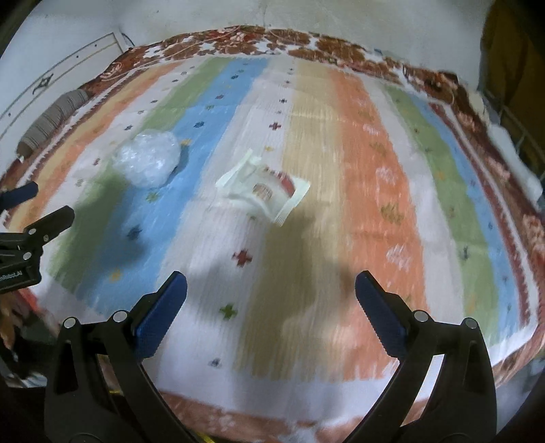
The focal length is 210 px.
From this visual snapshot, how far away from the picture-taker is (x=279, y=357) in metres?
0.156

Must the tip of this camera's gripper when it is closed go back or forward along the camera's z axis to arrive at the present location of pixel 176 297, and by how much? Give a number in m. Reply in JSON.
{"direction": "back", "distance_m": 0.040}

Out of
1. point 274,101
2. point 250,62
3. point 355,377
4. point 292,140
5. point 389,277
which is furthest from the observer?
point 250,62

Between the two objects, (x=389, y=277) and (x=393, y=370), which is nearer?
(x=393, y=370)

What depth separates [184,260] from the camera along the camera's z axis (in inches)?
8.21

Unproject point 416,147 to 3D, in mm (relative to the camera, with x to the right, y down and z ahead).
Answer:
(315, -147, 355)

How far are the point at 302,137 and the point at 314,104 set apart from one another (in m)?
0.139

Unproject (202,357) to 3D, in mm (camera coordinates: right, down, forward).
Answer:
(-62, 131, 153)

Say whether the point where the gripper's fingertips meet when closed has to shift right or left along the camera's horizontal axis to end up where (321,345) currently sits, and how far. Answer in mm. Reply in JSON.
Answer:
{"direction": "right", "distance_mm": 46}

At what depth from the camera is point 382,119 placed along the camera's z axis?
0.401 metres

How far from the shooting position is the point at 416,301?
0.190 m

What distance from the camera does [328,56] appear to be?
0.630m

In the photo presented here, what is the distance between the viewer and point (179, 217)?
24.0cm

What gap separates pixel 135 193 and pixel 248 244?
18.6 cm

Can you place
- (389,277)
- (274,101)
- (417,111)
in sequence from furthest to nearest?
(417,111), (274,101), (389,277)

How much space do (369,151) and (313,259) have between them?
22.9 centimetres

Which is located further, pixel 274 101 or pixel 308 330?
pixel 274 101

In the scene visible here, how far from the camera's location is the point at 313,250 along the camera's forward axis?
224mm

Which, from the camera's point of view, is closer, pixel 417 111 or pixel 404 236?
pixel 404 236

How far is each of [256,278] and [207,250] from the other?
0.061 metres

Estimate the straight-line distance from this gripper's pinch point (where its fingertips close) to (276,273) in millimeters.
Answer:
83

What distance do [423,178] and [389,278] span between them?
0.218m

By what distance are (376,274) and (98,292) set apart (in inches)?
12.99

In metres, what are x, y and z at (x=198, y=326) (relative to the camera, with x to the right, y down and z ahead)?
(-0.069, 0.106, 0.171)

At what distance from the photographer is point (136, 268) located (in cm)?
19.7

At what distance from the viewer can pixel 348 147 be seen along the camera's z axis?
327mm

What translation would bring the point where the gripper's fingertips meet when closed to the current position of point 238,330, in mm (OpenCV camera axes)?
(-31, 70, 43)
